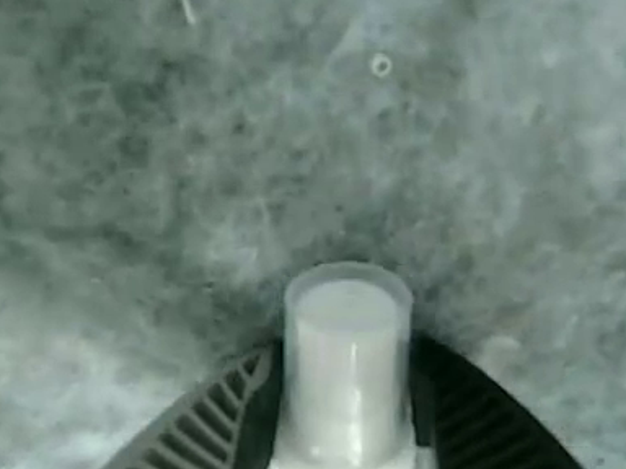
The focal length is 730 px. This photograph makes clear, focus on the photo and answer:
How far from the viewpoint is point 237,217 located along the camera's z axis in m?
0.11

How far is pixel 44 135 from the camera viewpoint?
0.341ft

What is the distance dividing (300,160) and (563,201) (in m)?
0.04

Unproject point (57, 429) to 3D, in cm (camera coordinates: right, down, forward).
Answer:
(-4.4, 3.4, 12.9)

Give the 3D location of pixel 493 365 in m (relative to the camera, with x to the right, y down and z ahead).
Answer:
(0.032, 0.023, 0.126)

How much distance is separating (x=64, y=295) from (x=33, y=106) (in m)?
0.03

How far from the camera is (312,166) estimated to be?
106mm

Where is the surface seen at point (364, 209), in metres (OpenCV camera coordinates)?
(0.008, -0.004, 0.110)

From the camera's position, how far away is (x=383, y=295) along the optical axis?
11.4cm

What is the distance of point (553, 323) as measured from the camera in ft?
0.40

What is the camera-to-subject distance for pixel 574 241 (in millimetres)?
114

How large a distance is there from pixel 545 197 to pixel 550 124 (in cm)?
1.2

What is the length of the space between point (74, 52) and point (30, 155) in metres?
0.02

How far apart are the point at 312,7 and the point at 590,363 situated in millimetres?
78

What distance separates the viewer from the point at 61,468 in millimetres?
134

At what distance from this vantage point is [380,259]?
0.12 m

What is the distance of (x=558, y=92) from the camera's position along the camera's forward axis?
0.335 feet

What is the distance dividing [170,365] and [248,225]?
0.03 metres
